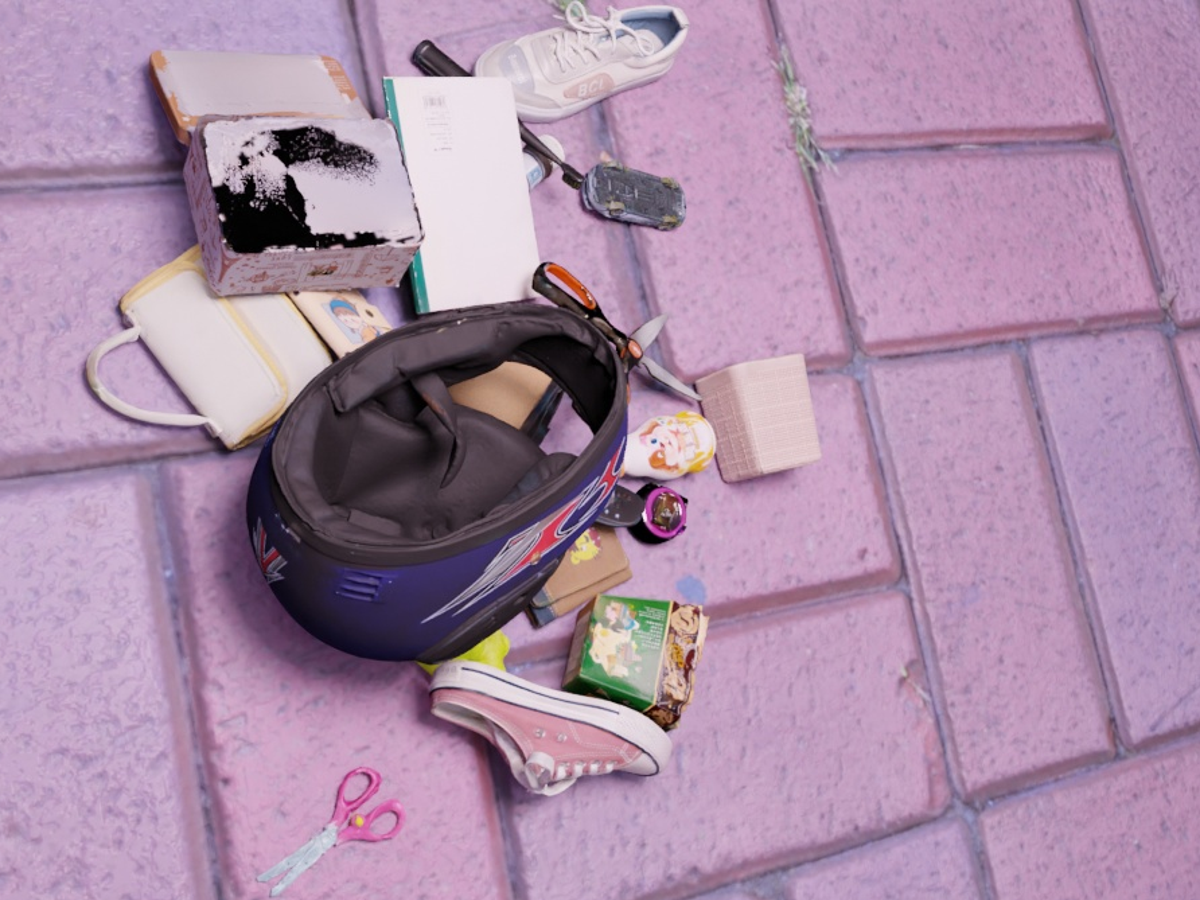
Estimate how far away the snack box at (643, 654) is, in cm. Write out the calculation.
Opposite edges: (570, 646), (695, 676)
Actual size parallel to the image plane: about 11.9 cm
Size in the image = sqrt((695 - 570)^2 + (676 - 646)^2) = 129 px
Focal length: about 1230 px
Distance = focal length * actual size / size in the image = 1230 * 11.9 / 129 = 113.5 cm
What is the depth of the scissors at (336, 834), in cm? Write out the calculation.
Opposite edges: (382, 780), (269, 894)
Actual size parallel to the image plane: about 13.5 cm
Size in the image = sqrt((382 - 269)^2 + (894 - 780)^2) = 161 px
Distance = focal length * actual size / size in the image = 1230 * 13.5 / 161 = 103.1 cm
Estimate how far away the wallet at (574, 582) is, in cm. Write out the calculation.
Opposite edges: (529, 613), (628, 558)
Actual size parallel to the image plane: about 10.7 cm
Size in the image = sqrt((628 - 529)^2 + (613 - 558)^2) = 113 px
Distance = focal length * actual size / size in the image = 1230 * 10.7 / 113 = 116.5 cm
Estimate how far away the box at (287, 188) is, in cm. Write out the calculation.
Opposite edges: (153, 53), (397, 282)
Actual size parallel to the image plane: about 29.0 cm
Size in the image = sqrt((397 - 153)^2 + (282 - 53)^2) = 335 px
Distance = focal length * actual size / size in the image = 1230 * 29.0 / 335 = 106.5 cm
